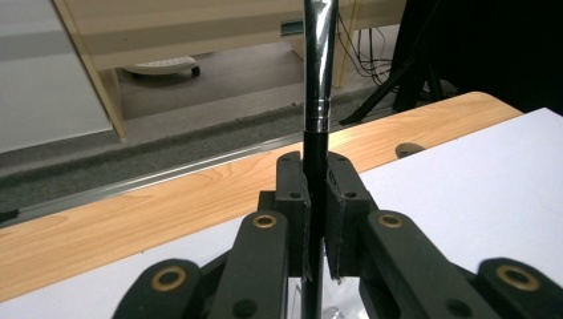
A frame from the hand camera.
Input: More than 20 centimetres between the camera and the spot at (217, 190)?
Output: Yes.
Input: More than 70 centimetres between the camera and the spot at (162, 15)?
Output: Yes.
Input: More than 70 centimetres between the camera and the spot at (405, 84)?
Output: Yes.
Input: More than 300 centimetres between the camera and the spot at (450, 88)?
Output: No.
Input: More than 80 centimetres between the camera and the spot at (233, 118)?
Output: Yes.
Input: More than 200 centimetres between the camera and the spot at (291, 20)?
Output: No.
